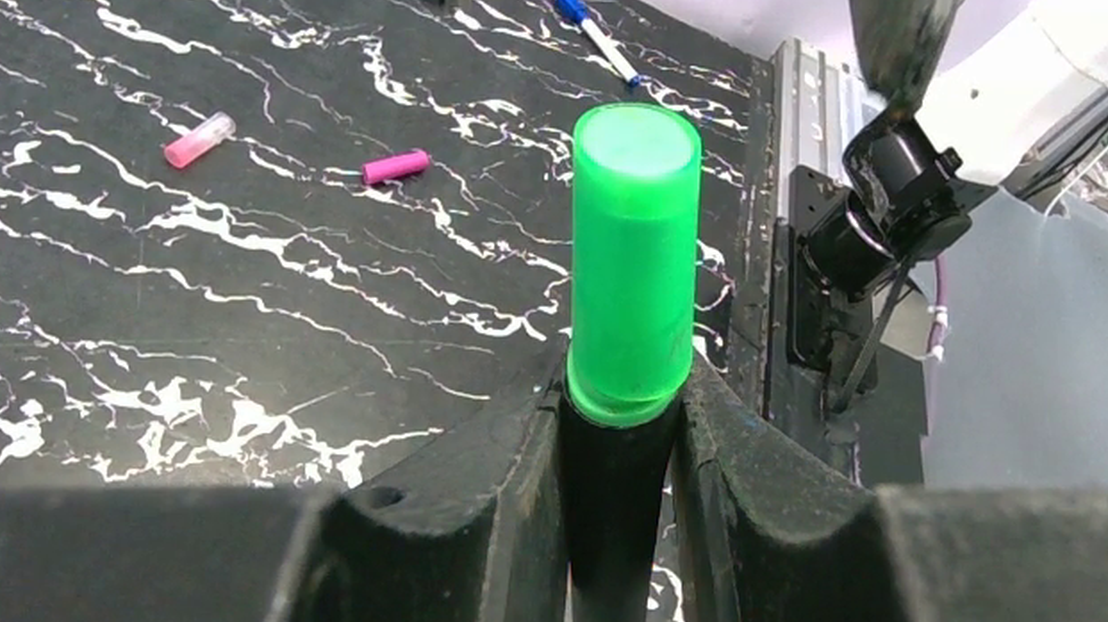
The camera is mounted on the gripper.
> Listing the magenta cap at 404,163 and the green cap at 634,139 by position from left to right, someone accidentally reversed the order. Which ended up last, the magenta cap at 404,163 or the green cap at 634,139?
the magenta cap
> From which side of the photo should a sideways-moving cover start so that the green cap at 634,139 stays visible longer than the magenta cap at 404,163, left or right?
left
